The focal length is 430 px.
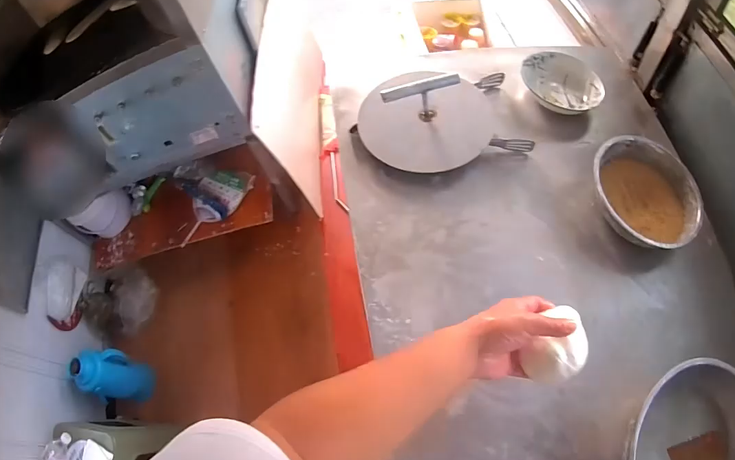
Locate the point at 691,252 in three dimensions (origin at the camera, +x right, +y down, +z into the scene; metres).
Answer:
(0.610, 0.009, 0.634)

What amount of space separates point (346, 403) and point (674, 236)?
0.65 metres

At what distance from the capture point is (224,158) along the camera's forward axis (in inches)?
59.65

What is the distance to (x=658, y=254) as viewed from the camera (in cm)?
63.3

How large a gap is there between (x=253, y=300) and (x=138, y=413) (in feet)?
2.32

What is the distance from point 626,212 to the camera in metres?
0.66

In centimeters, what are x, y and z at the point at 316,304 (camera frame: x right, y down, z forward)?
(-18.3, 26.1, 148.9)

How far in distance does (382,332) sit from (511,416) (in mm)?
232

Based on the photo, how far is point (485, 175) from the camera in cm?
72.9

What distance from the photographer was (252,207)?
1464 mm

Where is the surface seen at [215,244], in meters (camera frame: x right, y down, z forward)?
(-0.620, 0.040, 1.658)

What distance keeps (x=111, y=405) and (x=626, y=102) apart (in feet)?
6.55

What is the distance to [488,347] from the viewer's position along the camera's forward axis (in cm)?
41.6

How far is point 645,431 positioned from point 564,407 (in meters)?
0.14

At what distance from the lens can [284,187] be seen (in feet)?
4.94

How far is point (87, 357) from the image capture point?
1171 millimetres

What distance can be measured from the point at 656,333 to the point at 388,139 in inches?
22.71

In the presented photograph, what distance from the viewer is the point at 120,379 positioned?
4.266ft
